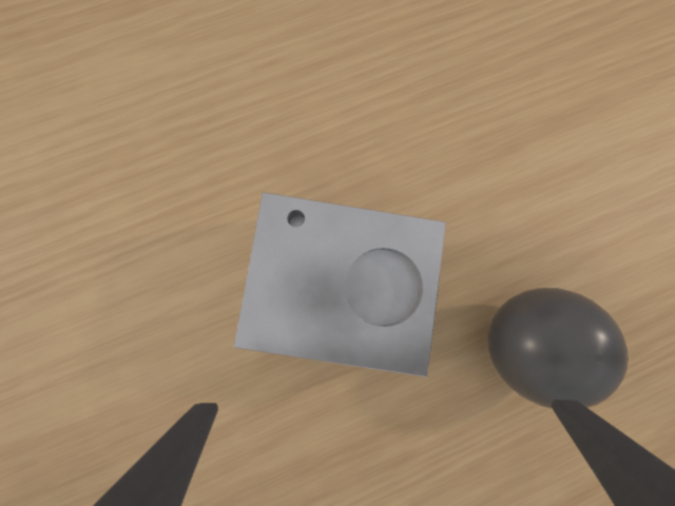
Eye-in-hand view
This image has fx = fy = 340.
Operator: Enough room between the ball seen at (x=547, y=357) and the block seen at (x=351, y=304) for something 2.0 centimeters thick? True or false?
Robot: true
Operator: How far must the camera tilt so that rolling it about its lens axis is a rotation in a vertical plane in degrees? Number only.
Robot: 83
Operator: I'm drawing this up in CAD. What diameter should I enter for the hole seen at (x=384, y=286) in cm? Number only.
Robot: 3.6
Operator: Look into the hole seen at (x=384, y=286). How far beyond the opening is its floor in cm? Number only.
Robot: 0.7
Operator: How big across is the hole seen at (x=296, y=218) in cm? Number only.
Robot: 0.8
